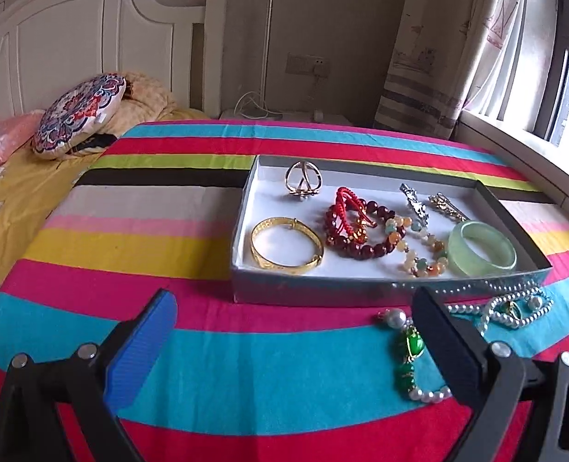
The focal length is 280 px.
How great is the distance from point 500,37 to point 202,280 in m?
0.906

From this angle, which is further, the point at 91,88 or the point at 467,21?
the point at 91,88

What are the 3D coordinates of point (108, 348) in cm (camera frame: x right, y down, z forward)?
(-5.3, 3.6, 6.9)

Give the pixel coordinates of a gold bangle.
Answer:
(287, 247)

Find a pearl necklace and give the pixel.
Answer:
(503, 311)

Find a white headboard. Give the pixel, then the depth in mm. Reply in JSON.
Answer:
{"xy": [97, 41], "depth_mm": 777}

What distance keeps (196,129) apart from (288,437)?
1.504 ft

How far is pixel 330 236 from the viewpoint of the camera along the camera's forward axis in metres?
0.234

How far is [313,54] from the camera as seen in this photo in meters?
0.974

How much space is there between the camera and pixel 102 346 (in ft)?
0.229

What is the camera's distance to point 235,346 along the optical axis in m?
0.160

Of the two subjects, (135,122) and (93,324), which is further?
(135,122)

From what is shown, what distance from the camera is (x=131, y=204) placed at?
263 mm

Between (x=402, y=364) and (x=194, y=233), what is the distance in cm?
19.1

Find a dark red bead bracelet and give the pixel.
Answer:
[358,231]

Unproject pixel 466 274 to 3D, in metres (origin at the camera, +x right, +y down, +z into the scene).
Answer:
(0.161, 0.041, 0.215)

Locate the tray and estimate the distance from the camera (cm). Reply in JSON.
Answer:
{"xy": [318, 293], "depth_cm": 17.8}

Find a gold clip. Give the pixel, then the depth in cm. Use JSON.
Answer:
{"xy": [448, 205], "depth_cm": 29.4}

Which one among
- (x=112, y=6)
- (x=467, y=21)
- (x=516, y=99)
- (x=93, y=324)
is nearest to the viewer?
(x=93, y=324)

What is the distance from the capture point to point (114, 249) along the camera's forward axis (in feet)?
0.691

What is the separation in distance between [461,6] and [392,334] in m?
0.958

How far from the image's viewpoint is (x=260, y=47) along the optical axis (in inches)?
36.91

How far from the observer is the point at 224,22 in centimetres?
82.9
